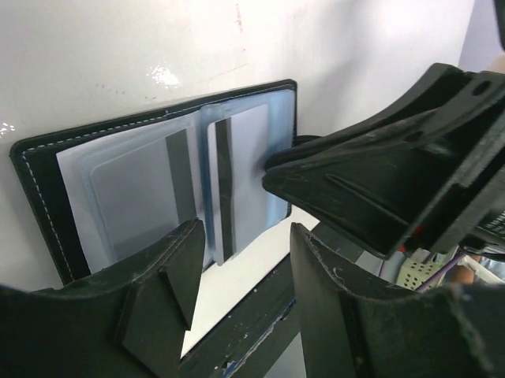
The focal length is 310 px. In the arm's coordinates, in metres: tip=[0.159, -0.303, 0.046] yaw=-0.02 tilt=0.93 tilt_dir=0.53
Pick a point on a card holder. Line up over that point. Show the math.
Card holder: at (65, 175)
Going straight down, the gripper lands at: (207, 206)
Gap right in the picture: about -0.061 m
Gap up in the picture: about 0.037 m
Picture right, in the arm's axes = (cos(yaw), sin(yaw)) = (cos(-0.02), sin(-0.02)) = (1.000, -0.020)
Picture up, in the arm's axes = (-sin(yaw), cos(yaw)) = (0.020, 1.000)
Move = gap right * picture right + gap up * picture up = -0.061 * (1.000, -0.020) + 0.037 * (0.020, 1.000) = (-0.060, 0.038) m
Goal = tip + move = (0.159, -0.303) + (-0.060, 0.038) = (0.099, -0.265) m
Distance to move = sqrt((-0.060)^2 + 0.038^2) = 0.071 m
Lined up before moving (within 0.02 m)? 0.071 >= 0.02, so no
